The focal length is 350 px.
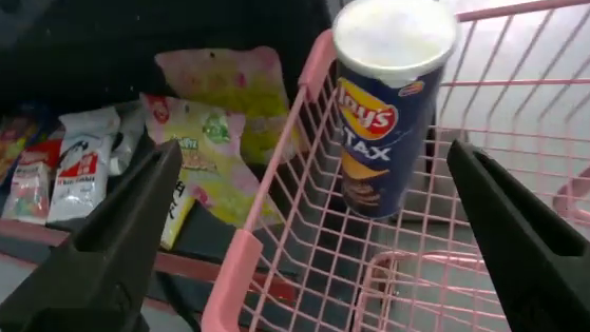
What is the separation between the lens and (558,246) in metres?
0.083

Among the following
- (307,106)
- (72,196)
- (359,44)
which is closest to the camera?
(359,44)

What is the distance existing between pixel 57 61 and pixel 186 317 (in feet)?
2.182

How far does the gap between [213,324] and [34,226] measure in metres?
0.615

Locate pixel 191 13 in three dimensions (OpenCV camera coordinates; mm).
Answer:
(-122, -178, 397)

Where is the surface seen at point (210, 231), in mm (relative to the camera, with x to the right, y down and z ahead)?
(-127, 98, 512)

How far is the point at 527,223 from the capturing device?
0.085 m

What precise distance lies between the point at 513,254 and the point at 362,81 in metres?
0.137

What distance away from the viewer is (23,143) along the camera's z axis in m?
0.744

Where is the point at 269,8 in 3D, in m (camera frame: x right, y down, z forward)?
(-0.027, -0.161, 0.353)

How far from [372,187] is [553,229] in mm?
215

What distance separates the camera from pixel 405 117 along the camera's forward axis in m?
0.225

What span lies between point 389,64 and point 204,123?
245 mm

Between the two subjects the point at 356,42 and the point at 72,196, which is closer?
the point at 356,42

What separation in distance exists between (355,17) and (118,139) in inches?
22.88

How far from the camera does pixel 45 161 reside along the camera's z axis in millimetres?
656

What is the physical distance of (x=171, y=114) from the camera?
41.1 cm

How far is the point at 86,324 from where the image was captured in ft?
0.211

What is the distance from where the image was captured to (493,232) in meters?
0.096

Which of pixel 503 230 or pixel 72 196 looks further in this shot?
pixel 72 196

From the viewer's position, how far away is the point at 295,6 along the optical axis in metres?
0.343

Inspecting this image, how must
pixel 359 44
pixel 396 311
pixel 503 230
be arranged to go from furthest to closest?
pixel 396 311 > pixel 359 44 > pixel 503 230

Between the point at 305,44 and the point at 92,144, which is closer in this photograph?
the point at 305,44
